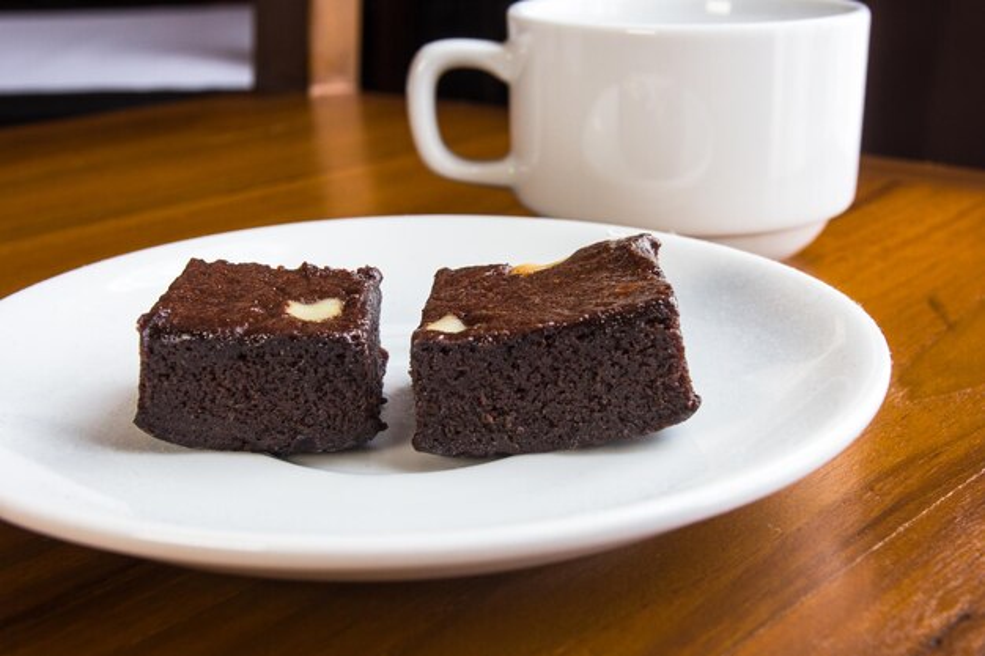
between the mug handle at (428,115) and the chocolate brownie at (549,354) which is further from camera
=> That would be the mug handle.
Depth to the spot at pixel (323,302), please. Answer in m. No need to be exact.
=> The camera is 0.35 metres from the spot at pixel (323,302).
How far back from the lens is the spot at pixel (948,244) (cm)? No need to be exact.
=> I'd say 47 centimetres.
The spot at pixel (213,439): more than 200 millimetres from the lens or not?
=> yep
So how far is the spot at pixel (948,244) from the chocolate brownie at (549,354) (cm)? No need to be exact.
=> My estimate is 17 centimetres.
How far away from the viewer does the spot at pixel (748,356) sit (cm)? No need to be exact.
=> 36 centimetres or so.
